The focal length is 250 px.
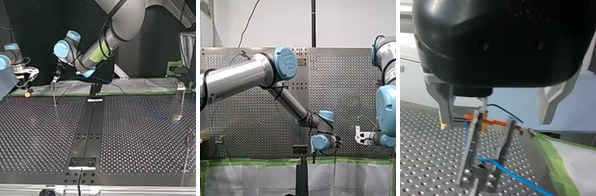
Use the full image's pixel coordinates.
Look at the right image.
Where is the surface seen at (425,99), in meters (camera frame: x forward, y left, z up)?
(1.115, 0.331, -0.009)

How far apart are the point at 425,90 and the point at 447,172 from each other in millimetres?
777

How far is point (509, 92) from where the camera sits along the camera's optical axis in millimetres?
904

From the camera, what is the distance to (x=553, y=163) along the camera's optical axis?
52.0cm

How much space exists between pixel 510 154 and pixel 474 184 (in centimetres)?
32.1

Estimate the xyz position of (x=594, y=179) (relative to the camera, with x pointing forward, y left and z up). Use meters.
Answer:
(0.515, -0.194, -0.164)

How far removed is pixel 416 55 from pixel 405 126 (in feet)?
2.065

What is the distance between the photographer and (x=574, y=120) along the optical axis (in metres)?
0.746

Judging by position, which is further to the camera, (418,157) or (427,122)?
(427,122)

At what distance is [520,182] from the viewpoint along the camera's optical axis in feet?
1.357

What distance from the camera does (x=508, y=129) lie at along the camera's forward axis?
0.186 metres

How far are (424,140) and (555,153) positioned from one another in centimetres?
30.0

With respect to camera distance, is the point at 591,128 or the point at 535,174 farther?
the point at 591,128

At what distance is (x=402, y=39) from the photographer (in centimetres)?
103.6

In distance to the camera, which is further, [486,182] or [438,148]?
[438,148]

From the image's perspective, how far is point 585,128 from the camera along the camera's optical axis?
710 mm

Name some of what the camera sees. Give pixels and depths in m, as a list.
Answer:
- post [470,150]: 0.182 m

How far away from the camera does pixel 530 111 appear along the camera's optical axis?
2.559 feet
